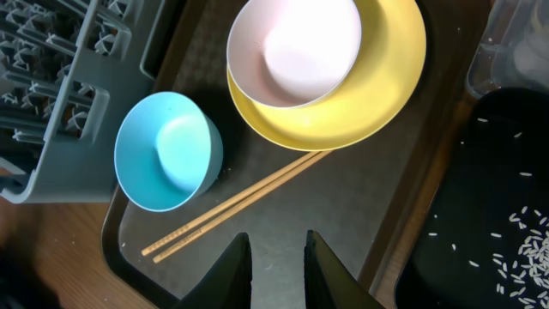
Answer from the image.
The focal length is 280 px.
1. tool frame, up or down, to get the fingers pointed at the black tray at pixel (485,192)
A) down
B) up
A
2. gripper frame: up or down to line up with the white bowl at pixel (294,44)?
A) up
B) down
A
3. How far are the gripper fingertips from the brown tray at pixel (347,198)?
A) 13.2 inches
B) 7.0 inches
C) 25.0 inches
B
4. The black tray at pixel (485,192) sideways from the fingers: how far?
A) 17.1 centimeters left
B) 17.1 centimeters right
B
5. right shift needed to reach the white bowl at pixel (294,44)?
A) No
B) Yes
B
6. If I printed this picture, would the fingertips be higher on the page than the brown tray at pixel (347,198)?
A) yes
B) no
B
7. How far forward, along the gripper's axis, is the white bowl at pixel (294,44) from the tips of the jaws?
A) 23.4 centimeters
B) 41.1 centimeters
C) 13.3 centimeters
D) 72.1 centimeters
A
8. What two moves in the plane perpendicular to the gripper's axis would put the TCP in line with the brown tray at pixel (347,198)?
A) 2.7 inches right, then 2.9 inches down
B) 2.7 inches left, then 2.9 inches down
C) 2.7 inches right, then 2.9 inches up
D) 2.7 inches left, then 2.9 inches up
A
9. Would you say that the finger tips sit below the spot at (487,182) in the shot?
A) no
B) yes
B
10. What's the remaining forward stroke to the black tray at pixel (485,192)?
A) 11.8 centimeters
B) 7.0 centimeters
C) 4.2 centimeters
A
